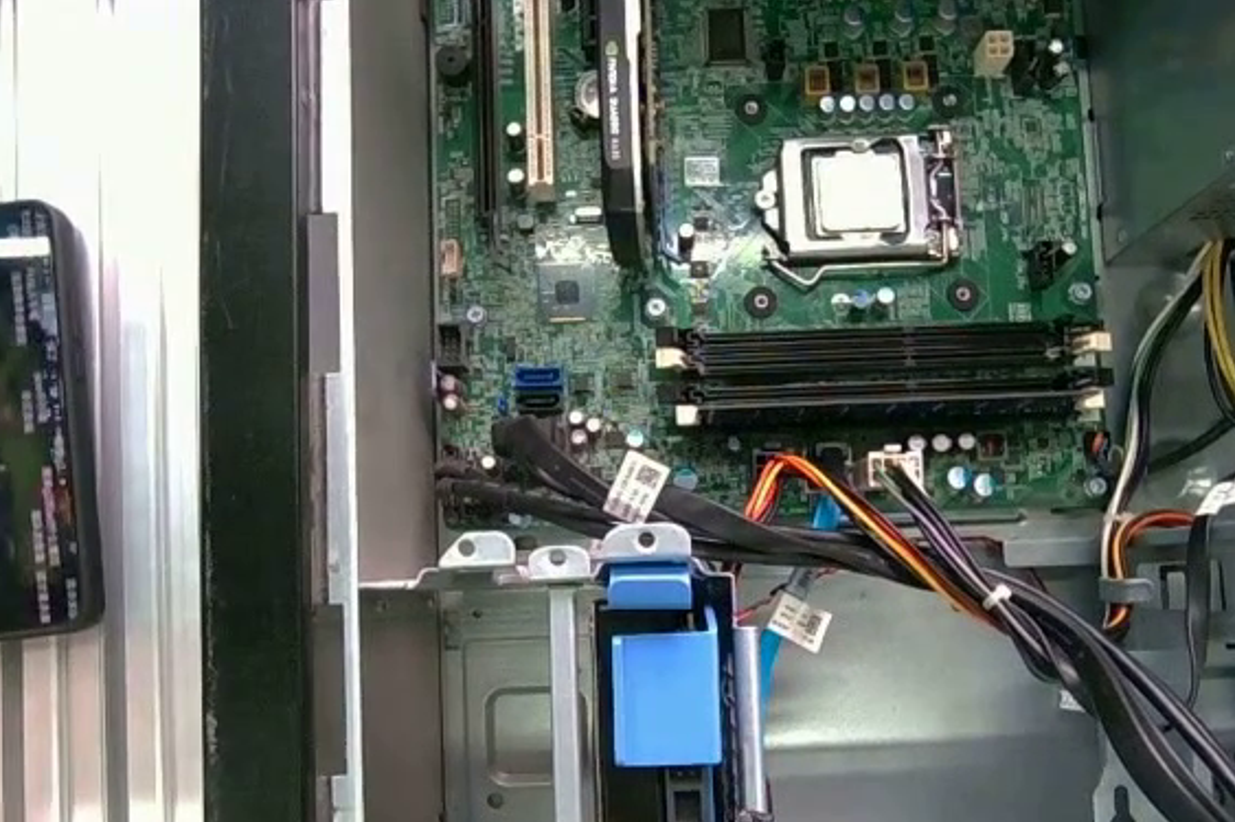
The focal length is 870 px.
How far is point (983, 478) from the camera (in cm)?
30.8
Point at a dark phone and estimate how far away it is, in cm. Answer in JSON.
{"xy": [25, 450], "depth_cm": 32.4}
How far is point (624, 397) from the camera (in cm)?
31.7
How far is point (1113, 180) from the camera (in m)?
0.323
